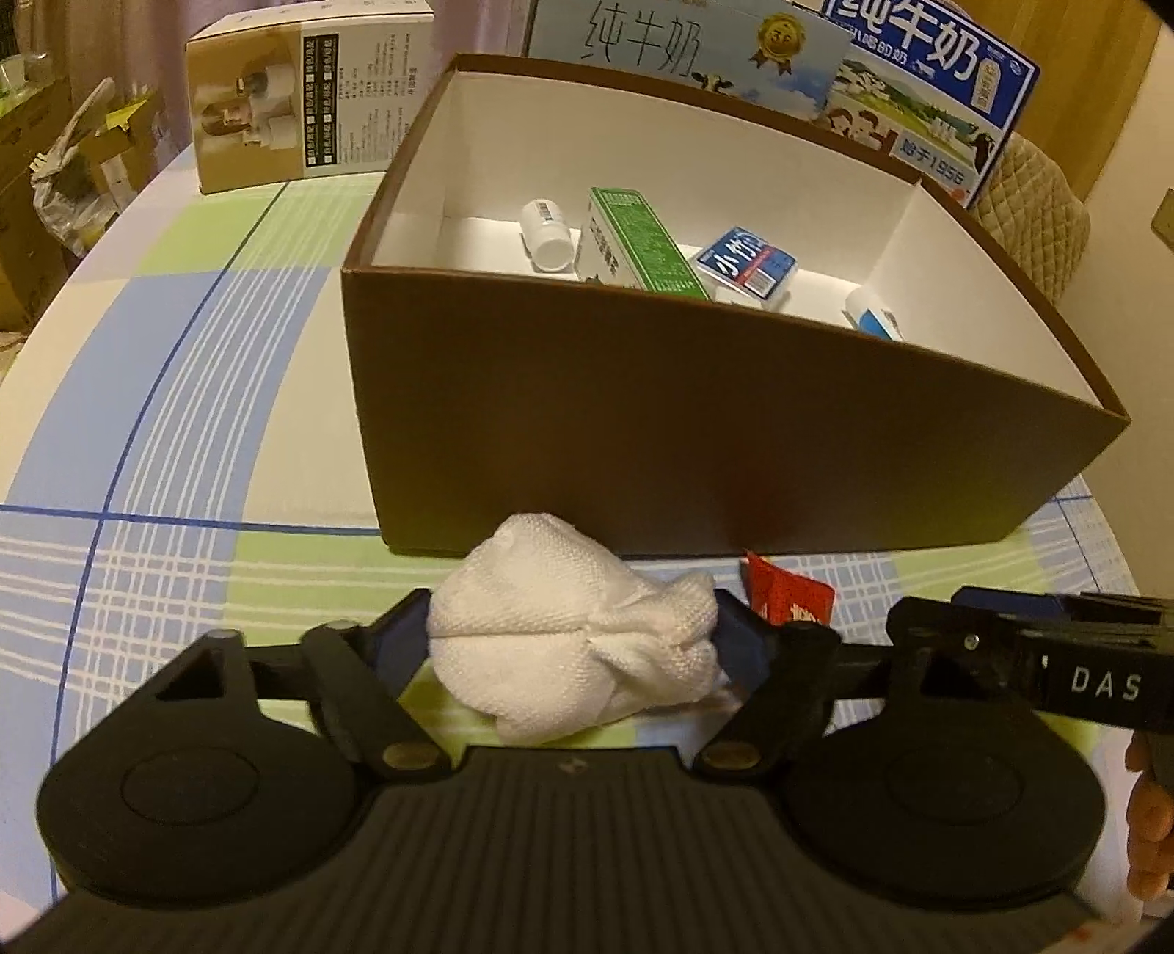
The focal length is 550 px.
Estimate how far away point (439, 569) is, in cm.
19.4
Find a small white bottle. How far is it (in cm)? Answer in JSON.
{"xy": [544, 227], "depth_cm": 29.9}
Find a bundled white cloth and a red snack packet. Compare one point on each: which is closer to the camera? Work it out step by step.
Bundled white cloth: pixel (548, 637), depth: about 12.7 cm
Red snack packet: pixel (780, 597), depth: about 18.6 cm
Compare the depths: 12.7 < 18.6
Closer to the camera: bundled white cloth
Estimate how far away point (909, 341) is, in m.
0.35
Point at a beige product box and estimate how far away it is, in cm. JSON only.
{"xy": [295, 91], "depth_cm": 28.1}
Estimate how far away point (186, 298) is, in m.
0.25
